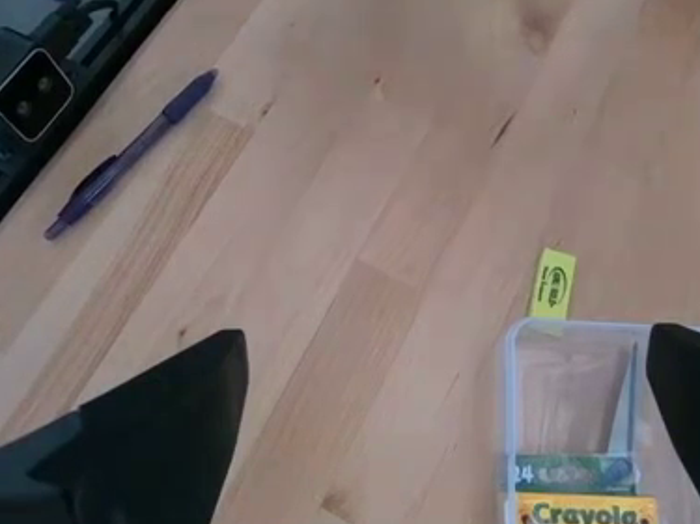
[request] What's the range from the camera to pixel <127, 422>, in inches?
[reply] 2.9 inches
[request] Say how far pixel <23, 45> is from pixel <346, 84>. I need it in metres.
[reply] 0.183 metres
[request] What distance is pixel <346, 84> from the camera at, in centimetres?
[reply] 39.5 centimetres
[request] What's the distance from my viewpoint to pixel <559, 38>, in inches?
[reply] 16.3 inches
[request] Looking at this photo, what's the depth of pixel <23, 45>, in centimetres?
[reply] 33.1 centimetres
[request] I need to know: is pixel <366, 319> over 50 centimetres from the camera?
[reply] no
